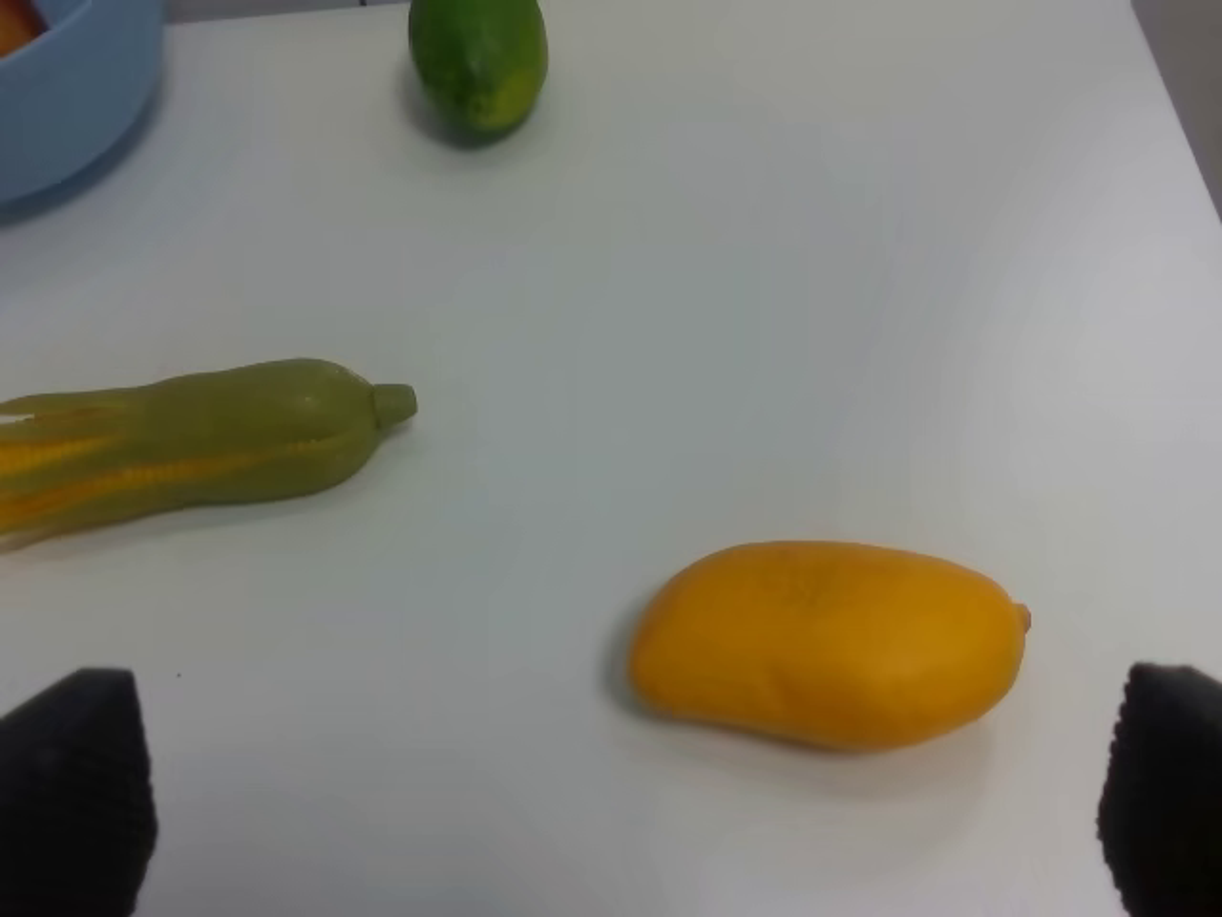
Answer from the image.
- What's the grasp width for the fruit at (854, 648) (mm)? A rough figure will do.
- 62 millimeters
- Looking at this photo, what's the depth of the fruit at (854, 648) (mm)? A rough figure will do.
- 335 millimeters
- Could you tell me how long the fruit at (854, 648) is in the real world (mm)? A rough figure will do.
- 112 millimeters
